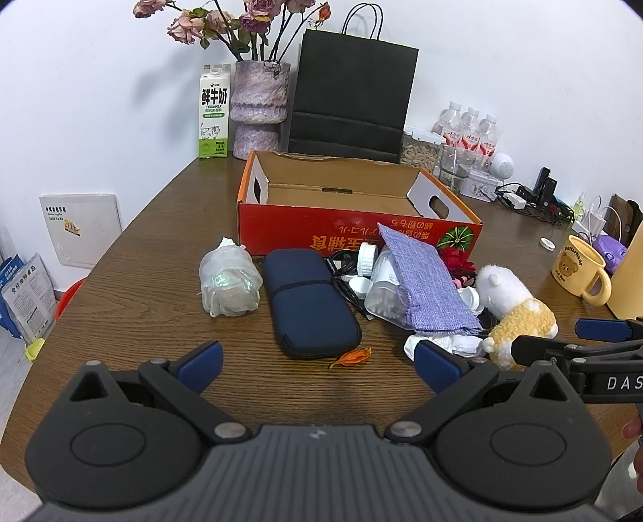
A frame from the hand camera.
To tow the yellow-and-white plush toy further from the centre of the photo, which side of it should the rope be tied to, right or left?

Right.

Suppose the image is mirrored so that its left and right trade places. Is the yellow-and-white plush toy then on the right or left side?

Left.

